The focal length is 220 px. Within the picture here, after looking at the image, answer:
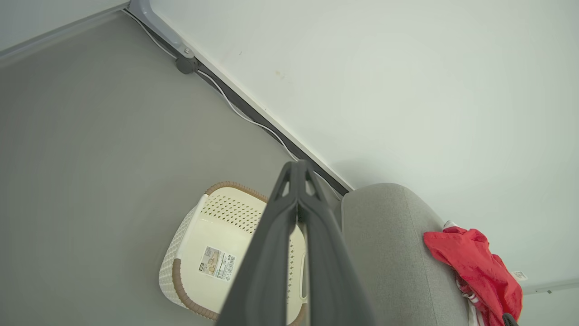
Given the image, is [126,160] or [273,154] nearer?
[126,160]

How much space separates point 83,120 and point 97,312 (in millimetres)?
327

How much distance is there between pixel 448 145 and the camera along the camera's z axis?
67.8cm

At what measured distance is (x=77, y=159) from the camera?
371 millimetres

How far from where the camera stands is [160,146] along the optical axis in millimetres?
483

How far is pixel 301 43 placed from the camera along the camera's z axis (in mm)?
549

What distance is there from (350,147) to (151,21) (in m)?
0.66

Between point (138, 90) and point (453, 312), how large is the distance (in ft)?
2.69

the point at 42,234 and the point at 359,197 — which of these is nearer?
the point at 42,234

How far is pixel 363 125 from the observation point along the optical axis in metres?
0.69

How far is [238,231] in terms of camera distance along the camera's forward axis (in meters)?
0.52

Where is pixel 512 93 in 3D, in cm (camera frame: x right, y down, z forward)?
(56.4, -15.5, 52.5)

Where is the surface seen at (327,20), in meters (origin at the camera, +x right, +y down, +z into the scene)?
(0.094, -0.310, 0.502)

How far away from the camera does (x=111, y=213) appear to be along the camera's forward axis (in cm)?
37.5

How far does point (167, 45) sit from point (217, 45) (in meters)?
0.14

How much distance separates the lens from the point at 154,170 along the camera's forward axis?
1.487 feet

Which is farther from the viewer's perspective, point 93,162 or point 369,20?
point 369,20
